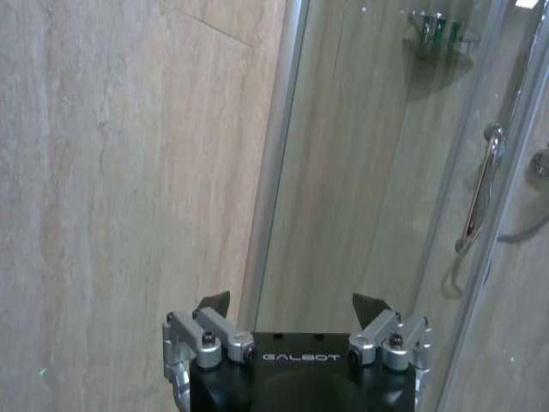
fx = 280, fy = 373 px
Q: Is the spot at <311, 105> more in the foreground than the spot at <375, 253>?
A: No.
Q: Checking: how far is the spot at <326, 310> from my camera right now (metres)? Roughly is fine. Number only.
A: 0.60
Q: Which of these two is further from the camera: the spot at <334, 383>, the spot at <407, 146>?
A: spot at <407, 146>
